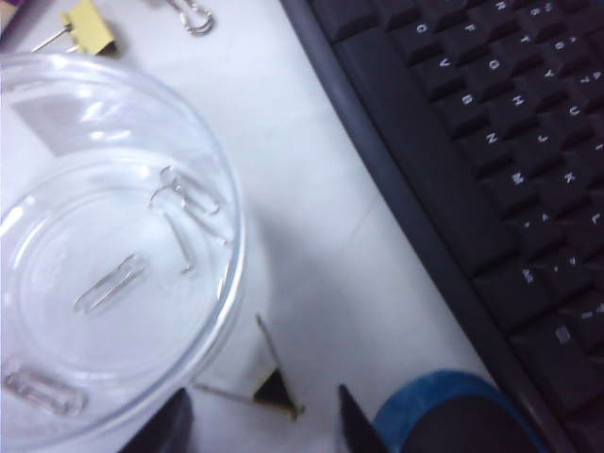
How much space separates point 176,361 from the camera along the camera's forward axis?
0.155m

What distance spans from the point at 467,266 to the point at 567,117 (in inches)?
3.12

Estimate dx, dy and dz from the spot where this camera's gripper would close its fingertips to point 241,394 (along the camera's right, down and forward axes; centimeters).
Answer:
(-1.5, 2.5, 6.2)

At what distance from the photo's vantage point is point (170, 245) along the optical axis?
6.69 inches

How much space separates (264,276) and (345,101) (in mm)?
83

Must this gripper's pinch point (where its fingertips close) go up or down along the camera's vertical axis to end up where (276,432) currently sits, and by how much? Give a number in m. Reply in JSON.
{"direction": "down", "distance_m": 0.038}

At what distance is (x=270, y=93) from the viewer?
0.650 ft

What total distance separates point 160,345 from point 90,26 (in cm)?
13.8

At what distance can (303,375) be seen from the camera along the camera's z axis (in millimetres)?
163

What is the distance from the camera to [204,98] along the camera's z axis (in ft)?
0.632

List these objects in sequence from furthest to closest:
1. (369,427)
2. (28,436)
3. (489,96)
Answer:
(489,96) → (28,436) → (369,427)

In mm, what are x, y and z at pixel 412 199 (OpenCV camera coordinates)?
(43, -10, 174)

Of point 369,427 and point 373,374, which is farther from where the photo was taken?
point 373,374

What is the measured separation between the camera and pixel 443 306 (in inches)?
7.02

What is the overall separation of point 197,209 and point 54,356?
2.87 inches

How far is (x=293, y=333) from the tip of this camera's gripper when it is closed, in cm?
7.2

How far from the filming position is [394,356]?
17.0 cm

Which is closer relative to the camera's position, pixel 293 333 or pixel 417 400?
pixel 417 400

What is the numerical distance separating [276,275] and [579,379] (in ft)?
0.384

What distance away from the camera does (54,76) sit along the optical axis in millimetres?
124

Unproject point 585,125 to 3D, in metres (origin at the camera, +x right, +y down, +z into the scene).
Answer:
(0.117, -0.042, 0.180)

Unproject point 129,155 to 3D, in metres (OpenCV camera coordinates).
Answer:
(-0.074, -0.029, 0.179)

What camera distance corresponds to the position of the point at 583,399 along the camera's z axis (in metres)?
0.152

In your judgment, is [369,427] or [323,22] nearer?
[369,427]

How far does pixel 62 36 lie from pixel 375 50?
138mm

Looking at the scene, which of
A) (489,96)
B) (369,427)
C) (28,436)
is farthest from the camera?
(489,96)

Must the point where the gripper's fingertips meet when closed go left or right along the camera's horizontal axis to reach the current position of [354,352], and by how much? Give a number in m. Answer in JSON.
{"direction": "right", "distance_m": 0.027}
